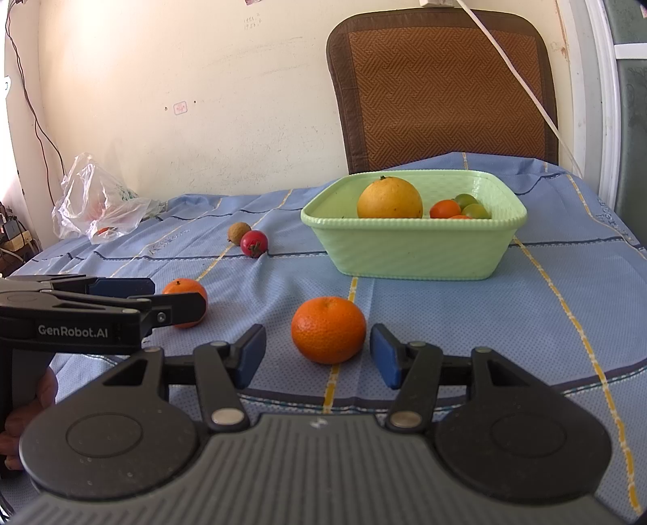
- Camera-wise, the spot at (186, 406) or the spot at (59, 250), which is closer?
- The spot at (186, 406)
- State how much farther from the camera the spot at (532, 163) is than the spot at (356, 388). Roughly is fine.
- 10 in
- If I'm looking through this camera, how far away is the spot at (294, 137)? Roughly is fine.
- 20 in
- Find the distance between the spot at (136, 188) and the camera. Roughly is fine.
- 25 in
